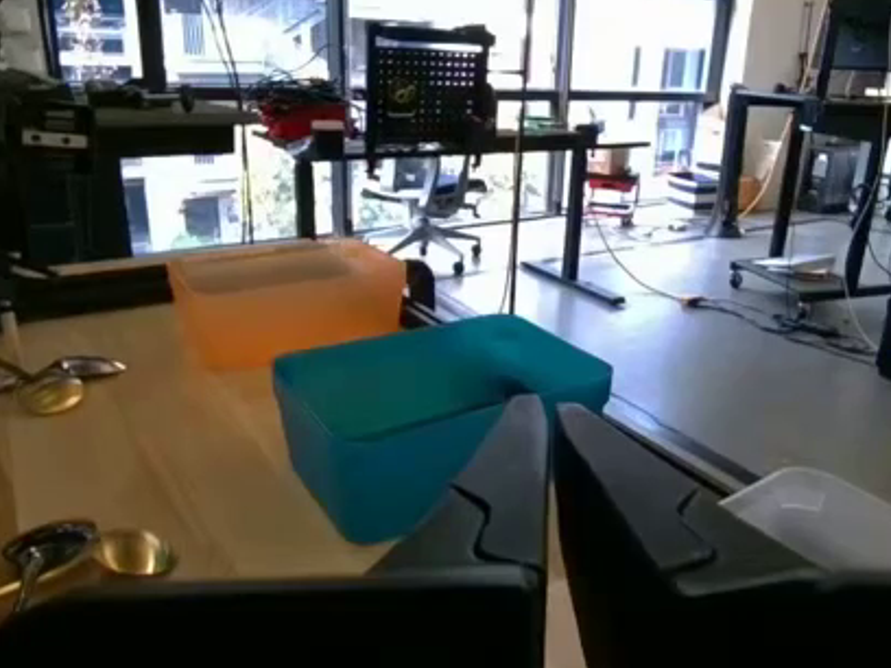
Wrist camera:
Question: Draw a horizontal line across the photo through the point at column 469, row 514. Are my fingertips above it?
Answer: yes

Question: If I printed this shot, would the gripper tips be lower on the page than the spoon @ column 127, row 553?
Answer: no

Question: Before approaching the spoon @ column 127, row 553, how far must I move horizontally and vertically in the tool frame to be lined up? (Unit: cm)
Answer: left by 19.3 centimetres / down by 17.9 centimetres

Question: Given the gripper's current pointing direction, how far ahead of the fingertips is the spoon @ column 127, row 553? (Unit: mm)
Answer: approximately 185 millimetres

